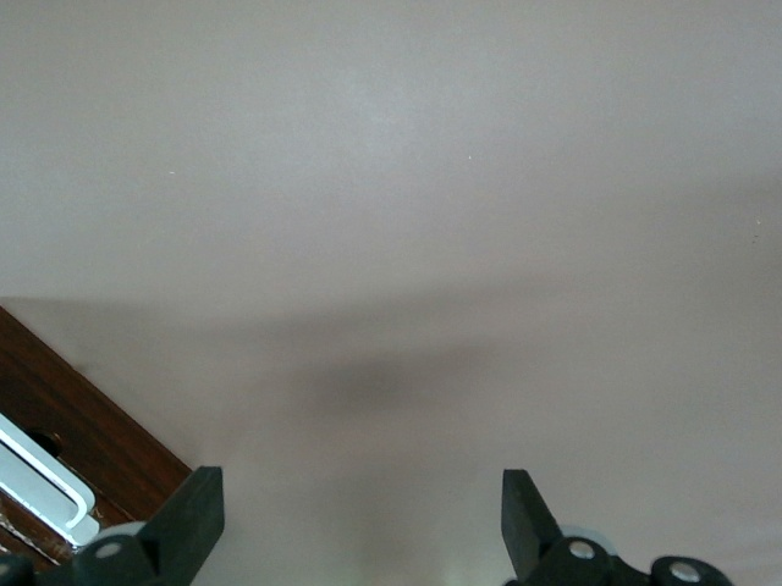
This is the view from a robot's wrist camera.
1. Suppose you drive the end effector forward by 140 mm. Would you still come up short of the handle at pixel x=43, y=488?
yes
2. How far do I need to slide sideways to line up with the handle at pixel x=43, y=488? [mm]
Just about 298 mm to the left.
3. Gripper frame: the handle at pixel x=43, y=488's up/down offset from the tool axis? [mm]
Looks like 156 mm down.
